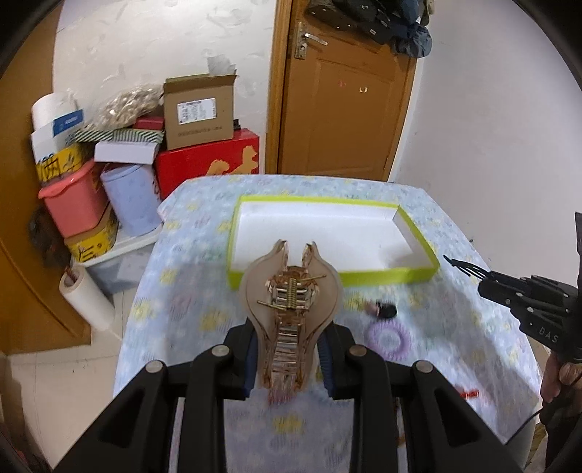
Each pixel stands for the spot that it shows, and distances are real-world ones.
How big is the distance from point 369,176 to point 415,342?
1349 millimetres

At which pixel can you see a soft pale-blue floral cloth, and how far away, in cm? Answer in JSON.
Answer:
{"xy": [182, 291], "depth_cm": 23.7}

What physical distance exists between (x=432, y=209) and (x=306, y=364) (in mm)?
501

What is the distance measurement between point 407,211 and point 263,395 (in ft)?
1.39

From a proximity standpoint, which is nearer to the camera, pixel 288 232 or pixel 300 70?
pixel 288 232

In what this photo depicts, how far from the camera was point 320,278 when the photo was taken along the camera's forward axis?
0.349 ft

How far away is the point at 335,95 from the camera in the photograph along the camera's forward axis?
0.87m

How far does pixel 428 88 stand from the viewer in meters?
0.93

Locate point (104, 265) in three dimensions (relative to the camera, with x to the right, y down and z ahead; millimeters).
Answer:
(-694, 60, 635)

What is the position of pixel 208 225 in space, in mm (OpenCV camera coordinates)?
(-122, -38, 329)

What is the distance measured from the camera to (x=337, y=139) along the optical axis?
1057 millimetres

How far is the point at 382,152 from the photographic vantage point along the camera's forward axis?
1.25 metres

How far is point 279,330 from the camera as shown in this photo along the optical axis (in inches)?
3.76

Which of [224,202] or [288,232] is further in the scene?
[224,202]

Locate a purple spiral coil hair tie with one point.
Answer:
[387, 340]

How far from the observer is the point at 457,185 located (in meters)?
1.01

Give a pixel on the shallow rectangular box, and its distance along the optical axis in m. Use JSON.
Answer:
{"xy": [418, 273], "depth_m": 0.260}

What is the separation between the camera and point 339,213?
0.36m

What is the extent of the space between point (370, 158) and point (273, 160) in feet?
2.10

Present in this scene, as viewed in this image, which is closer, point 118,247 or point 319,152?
point 118,247
